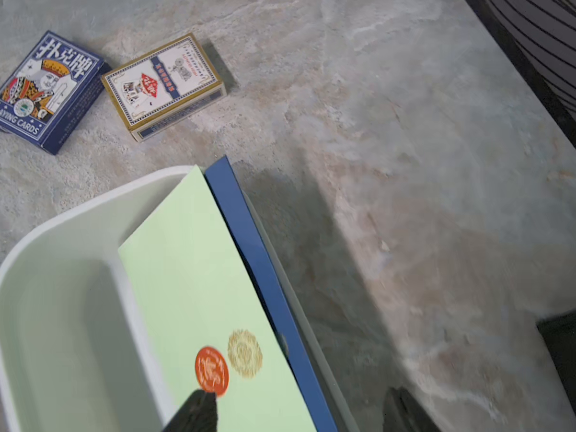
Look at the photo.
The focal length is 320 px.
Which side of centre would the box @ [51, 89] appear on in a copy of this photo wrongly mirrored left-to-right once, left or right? right
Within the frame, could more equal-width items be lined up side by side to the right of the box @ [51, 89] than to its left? yes
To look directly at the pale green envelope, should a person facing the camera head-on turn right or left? right
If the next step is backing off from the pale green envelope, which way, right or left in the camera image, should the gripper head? right
